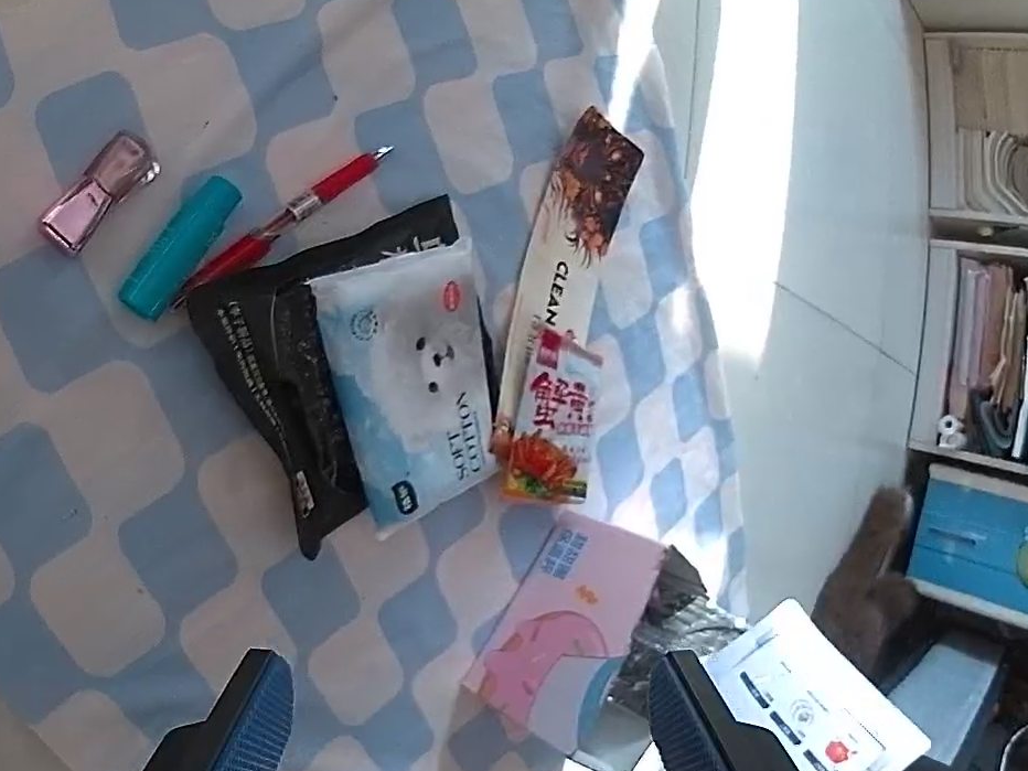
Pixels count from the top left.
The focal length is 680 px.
Prompt: Pulled directly away from the camera, would the pink flat packet at (565, 638) lead the way ahead of the teal tube?
Response: yes

Prompt: Which one, the white-blue tissue pack or the pink metallic bottle at (98, 193), is not the rightmost of the two?
Response: the pink metallic bottle

Prompt: If this photo were flipped top to bottom, which half would the teal tube appear in, left or right?
Response: left

Prompt: With pixel rows counted downward from the top edge, which has the larger row number, the pink flat packet at (565, 638) or the white-blue tissue pack?
Response: the pink flat packet

Prompt: Suppose the teal tube gets nudged to the right in the picture; would it end up more centred?
Response: yes

Prompt: If you stood in front of the camera looking at it, would the blue-and-white checked cloth at (209, 70) be on your right?
Response: yes

